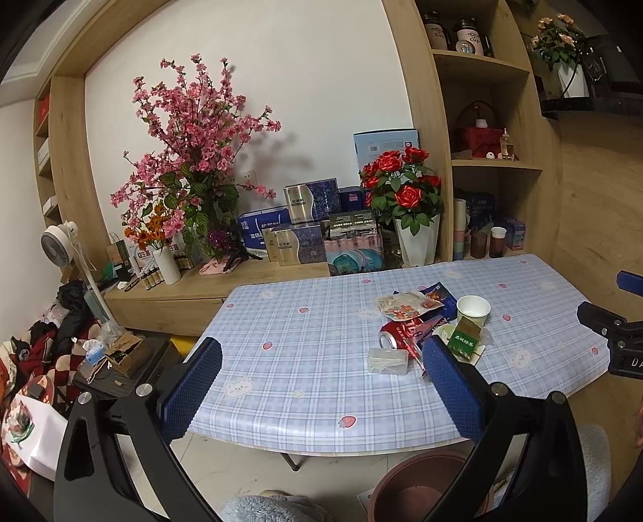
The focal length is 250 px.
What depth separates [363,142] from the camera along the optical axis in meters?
0.916

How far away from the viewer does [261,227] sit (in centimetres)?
114.1

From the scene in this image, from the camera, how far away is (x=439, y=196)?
74.3 centimetres

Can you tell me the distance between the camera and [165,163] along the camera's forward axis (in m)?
0.786

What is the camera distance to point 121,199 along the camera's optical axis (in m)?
0.741

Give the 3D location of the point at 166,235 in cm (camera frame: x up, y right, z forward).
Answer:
(10.9, -53.6, 73.9)

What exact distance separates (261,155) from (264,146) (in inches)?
1.91

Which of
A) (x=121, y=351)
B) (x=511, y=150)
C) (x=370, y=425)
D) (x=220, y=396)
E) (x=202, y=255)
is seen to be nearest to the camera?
(x=370, y=425)

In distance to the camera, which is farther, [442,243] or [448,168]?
[442,243]

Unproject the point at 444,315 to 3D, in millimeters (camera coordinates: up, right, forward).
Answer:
(-116, 301, 535)

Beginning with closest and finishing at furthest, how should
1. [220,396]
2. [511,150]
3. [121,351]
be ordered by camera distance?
1. [220,396]
2. [511,150]
3. [121,351]

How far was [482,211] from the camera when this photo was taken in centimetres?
94.4

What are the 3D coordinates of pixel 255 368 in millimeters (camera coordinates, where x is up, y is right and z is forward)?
(-235, -148, 524)

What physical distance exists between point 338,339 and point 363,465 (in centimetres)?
52.3

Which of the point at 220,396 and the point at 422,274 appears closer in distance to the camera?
the point at 220,396

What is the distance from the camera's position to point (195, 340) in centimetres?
115.8

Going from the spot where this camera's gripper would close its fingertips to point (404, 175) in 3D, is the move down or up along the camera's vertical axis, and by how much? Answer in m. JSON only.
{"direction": "up", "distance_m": 0.305}

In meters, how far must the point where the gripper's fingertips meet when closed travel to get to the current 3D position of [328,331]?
0.495

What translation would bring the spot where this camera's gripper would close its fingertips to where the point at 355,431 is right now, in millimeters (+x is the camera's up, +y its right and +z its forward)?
(-245, 61, 219)

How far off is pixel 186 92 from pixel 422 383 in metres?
1.231

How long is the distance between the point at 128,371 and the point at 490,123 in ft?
6.213

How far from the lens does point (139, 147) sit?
3.566ft

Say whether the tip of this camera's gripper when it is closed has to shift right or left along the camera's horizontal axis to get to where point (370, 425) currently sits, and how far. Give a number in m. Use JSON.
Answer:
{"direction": "right", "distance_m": 0.087}

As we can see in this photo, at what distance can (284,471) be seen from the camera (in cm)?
64.9

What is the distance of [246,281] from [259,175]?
52.0 centimetres

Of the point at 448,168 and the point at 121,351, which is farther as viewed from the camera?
the point at 121,351

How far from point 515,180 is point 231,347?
1239 mm
